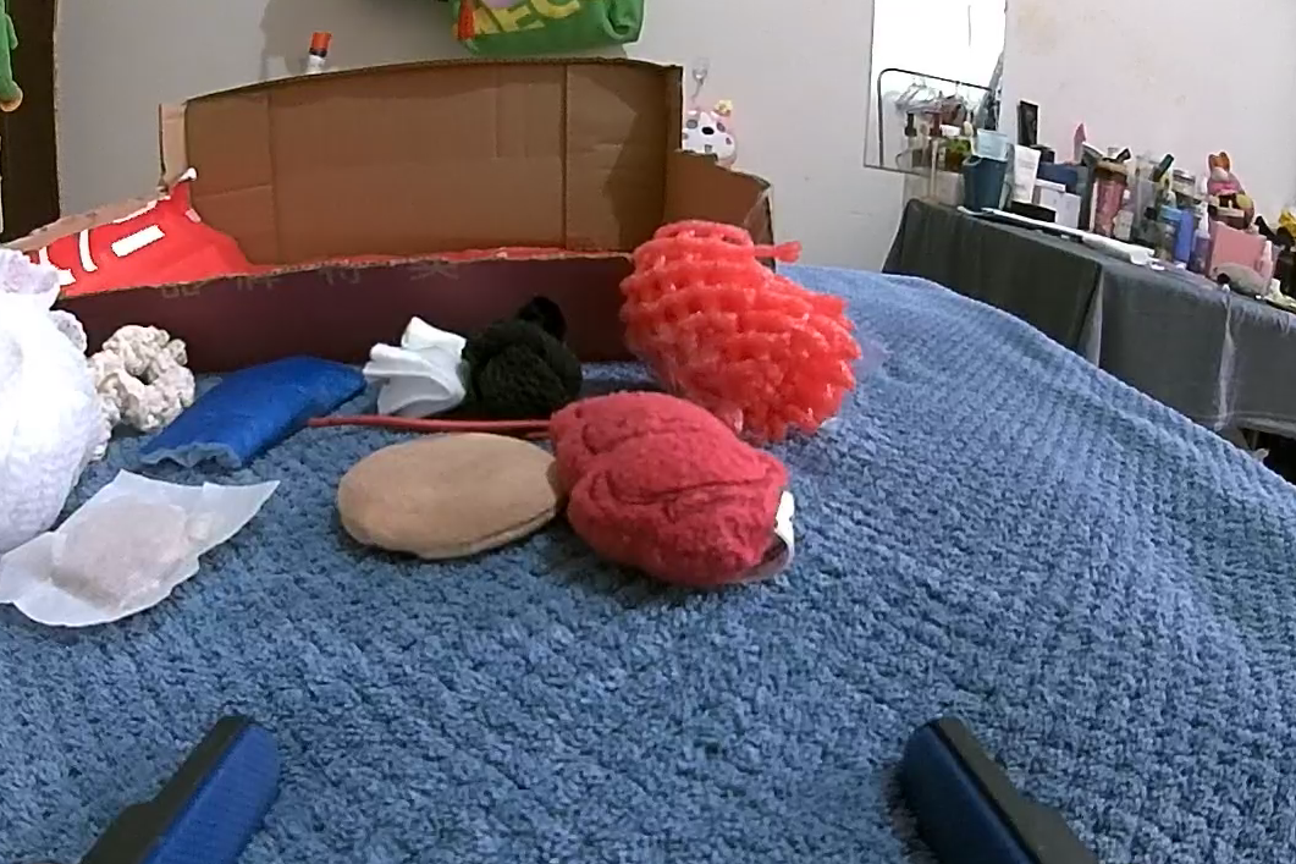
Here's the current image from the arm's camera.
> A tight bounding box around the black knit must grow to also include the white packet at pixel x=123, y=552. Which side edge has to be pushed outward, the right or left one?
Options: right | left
left
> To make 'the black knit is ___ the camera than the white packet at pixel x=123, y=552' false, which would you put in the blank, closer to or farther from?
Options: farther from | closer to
closer to
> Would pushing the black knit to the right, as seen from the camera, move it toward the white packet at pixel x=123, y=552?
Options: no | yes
no
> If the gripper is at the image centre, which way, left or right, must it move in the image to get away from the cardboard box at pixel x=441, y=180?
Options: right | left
right
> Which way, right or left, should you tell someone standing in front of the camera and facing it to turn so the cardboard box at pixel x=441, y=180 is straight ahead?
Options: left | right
right
